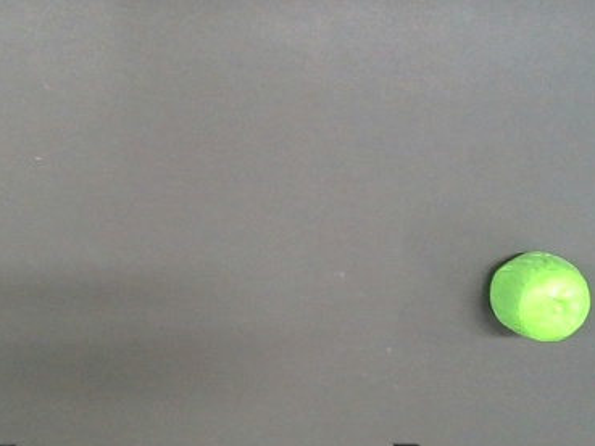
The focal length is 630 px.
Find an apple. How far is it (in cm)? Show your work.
Position in the image: (540, 297)
Opposite edges: (540, 251), (540, 342)
Span in the image = 342 - 251 = 91 px
Physical span ≈ 7.7 cm
Depth = focal length * physical span / span in the image = 630 * 7.7 / 91 = 53.3 cm
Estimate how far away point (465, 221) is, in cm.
56.1
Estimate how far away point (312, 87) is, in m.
0.538
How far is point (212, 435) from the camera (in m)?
0.613
